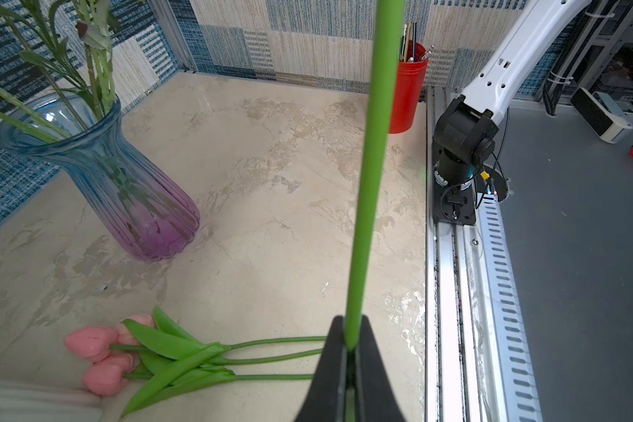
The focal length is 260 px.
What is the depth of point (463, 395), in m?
0.308
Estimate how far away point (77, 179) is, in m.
0.290
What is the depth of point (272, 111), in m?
0.642
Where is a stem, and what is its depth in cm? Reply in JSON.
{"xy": [238, 362], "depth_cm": 31.7}
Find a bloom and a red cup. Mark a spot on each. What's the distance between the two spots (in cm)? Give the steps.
Bloom: at (104, 380), depth ≈ 28.2 cm
Red cup: at (411, 71), depth ≈ 48.9 cm
Gap in the image plane ≈ 55.0 cm
Depth gap = 48.9 - 28.2 = 20.7 cm
Total distance = √(gap in the image plane² + depth gap²) = √(55.0² + 20.7²) = 58.8 cm
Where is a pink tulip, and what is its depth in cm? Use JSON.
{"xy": [88, 342], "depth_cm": 28.3}
